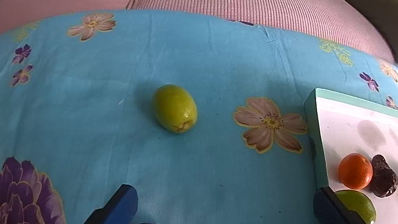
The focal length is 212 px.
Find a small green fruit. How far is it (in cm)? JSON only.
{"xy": [175, 107], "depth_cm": 18.0}
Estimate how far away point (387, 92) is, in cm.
31.4
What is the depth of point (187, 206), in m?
0.16
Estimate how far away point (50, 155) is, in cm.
15.3
